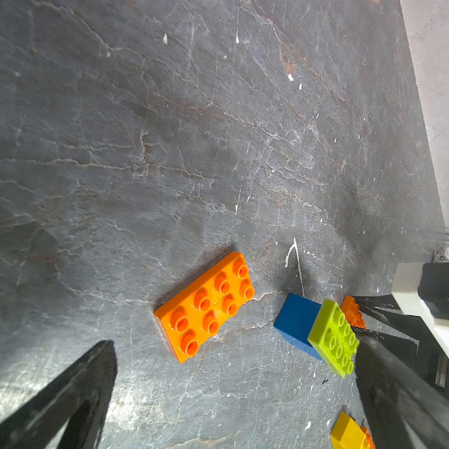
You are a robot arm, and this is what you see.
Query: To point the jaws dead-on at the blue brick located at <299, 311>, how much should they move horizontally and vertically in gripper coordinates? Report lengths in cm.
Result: 5.4 to the right / 7.3 down
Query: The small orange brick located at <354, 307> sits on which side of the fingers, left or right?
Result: right
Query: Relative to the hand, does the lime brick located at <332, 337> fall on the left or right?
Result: right
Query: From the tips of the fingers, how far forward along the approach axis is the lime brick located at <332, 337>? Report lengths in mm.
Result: 60
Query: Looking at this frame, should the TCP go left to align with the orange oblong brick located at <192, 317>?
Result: yes
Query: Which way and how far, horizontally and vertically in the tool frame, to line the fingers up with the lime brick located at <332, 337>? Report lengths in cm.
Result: 6.9 to the right / 6.5 down
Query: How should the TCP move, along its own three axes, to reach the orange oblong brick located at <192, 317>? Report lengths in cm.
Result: 2.4 to the left / 2.6 down / 4.1 forward
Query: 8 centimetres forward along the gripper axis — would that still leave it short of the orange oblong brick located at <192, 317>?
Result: no
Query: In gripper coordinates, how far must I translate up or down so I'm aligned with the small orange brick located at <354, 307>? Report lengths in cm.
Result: 13.8 down
